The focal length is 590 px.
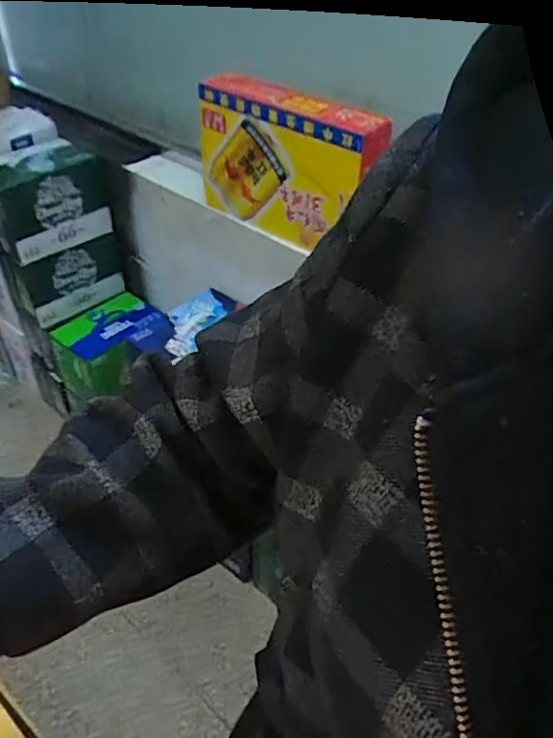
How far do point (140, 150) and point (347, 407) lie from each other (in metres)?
1.934

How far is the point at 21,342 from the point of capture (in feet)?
6.516

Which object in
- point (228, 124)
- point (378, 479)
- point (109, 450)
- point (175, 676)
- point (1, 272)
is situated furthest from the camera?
point (1, 272)

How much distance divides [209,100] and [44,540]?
1.050 meters

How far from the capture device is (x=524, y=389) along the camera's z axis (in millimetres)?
182

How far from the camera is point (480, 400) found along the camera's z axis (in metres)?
0.183

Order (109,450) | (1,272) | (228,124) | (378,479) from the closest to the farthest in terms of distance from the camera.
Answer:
(378,479)
(109,450)
(228,124)
(1,272)

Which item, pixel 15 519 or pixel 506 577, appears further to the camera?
pixel 15 519

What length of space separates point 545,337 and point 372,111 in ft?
3.186

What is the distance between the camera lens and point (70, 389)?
1701 millimetres

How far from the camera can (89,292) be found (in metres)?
1.748

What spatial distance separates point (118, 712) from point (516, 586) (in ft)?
4.413

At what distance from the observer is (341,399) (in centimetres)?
27.5

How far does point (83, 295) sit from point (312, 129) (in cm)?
96.1

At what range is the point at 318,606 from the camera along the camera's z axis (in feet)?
0.797

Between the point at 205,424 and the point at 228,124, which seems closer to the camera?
the point at 205,424

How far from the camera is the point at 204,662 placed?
1.342 m

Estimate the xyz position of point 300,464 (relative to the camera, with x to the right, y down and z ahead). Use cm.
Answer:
(1.2, 4.6, 28.6)

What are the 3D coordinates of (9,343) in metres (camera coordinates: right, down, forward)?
(-0.933, -0.089, 2.056)

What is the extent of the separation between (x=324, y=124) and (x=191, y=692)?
1218 millimetres

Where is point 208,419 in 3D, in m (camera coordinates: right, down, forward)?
(-0.040, 0.030, 0.348)

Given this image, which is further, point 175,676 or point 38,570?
point 175,676

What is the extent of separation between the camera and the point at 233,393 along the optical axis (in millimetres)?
326
